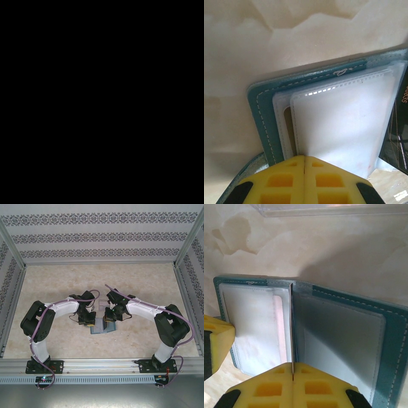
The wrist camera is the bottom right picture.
The z-distance from the camera to the dark credit card at x=291, y=327 is 12 centimetres.
The z-distance from the camera to the point at x=237, y=215 is 12 centimetres.
The z-distance from the camera to the pale pink card at x=279, y=327 is 13 centimetres.
